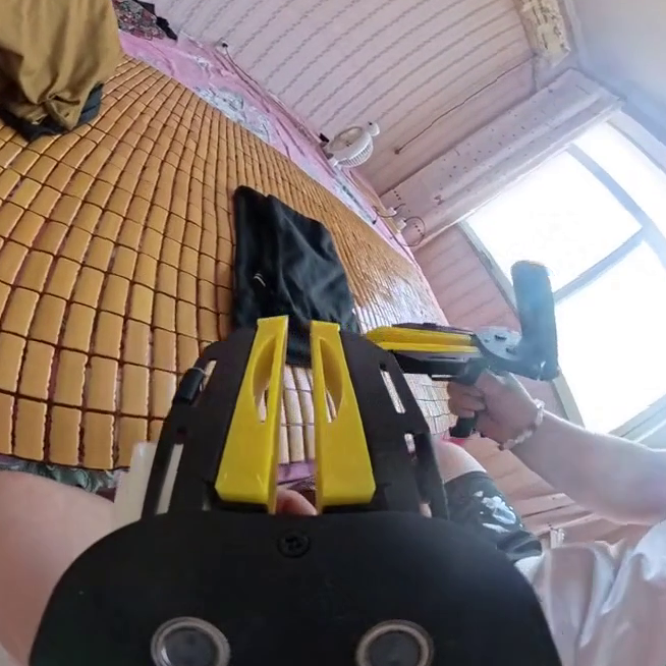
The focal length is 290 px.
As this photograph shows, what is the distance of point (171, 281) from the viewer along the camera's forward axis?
283 millimetres

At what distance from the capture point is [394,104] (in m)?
1.791

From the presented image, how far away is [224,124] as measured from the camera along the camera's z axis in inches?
24.97

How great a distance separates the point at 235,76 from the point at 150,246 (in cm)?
147.1

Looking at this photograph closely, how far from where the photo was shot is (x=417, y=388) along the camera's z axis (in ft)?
2.341

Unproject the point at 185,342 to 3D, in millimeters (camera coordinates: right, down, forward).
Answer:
(-148, 11, 265)

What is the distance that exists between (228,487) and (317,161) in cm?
140.8

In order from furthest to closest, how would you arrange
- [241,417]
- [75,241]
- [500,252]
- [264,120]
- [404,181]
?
[404,181] > [500,252] > [264,120] > [75,241] > [241,417]

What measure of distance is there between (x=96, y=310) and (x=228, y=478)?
0.762ft

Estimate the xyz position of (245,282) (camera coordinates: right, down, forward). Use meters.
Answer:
(-0.118, -0.069, 0.376)

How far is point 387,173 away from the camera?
94.28 inches

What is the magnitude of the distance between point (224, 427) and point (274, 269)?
38.3 centimetres

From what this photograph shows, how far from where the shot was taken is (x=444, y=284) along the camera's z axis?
7.448 feet

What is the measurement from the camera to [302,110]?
64.28 inches

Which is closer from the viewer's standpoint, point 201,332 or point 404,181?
point 201,332

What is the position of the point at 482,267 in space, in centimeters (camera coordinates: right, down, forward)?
(121.1, -51.2, 212.1)

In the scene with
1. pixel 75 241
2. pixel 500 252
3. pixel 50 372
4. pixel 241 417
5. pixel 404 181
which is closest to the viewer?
pixel 241 417

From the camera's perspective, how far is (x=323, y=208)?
87.6 centimetres

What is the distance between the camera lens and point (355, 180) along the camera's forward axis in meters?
1.697

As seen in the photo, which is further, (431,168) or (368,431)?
(431,168)

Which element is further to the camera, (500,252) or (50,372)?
(500,252)

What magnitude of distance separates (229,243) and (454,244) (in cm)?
232.1

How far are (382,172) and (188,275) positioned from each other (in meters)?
2.572
